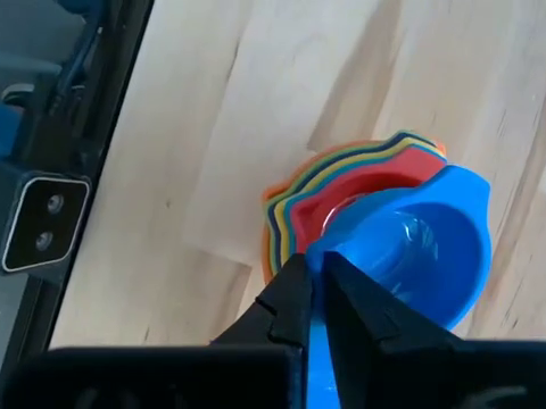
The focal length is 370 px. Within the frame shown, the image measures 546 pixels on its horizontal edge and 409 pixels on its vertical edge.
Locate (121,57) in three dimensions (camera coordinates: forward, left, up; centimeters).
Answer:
(19.9, 8.2, 7.9)

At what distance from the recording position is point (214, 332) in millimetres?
205

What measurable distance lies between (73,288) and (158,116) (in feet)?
0.349

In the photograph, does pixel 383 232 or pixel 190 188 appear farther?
pixel 190 188

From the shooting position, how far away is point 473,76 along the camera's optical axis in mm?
193

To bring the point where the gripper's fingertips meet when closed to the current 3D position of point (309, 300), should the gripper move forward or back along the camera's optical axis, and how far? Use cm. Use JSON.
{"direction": "back", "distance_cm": 3.3}

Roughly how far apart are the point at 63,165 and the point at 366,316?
0.168m

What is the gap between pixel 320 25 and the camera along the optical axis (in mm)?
195

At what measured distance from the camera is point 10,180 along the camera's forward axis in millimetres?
152

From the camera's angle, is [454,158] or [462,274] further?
[454,158]

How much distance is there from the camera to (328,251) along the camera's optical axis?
10.3 cm

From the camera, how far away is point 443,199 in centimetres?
11.0

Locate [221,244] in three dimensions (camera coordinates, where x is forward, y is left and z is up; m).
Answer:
(0.202, 0.028, -0.022)

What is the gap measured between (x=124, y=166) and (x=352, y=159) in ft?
0.423

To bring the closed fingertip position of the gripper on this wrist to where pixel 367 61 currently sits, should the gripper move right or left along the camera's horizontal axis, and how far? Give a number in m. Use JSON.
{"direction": "right", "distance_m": 0.038}

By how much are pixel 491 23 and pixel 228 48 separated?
14.1 cm

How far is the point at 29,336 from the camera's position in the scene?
0.682ft

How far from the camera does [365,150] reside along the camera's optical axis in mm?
137

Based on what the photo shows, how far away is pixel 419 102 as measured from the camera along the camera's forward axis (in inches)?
7.68

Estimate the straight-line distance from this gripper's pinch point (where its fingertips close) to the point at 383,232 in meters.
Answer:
0.027

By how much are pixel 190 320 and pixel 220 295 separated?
0.072ft

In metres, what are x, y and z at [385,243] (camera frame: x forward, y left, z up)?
(0.121, -0.037, -0.013)

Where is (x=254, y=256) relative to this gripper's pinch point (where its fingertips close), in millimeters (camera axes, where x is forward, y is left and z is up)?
(93, 23, -9)

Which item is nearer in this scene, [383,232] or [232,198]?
[383,232]

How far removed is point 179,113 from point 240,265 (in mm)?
89
